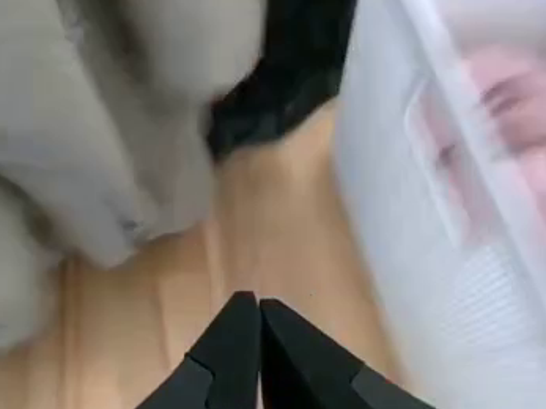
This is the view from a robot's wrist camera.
> How far is the spot at pixel x=474, y=167 located from the spot at pixel x=420, y=323?
[A] 4 centimetres
[B] 14 centimetres
[C] 7 centimetres
[D] 2 centimetres
[B]
> Tell me if the spot at pixel x=156, y=283 is nearer to the camera than 60 centimetres.
[A] No
[B] Yes
[B]
> Given the spot at pixel x=466, y=213 and the spot at pixel x=537, y=13, return the one farther from the camera.
[A] the spot at pixel x=537, y=13
[B] the spot at pixel x=466, y=213
[A]
> What's farther from the viewpoint: the spot at pixel x=474, y=167 or the spot at pixel x=420, y=323?
[A] the spot at pixel x=420, y=323
[B] the spot at pixel x=474, y=167
[A]
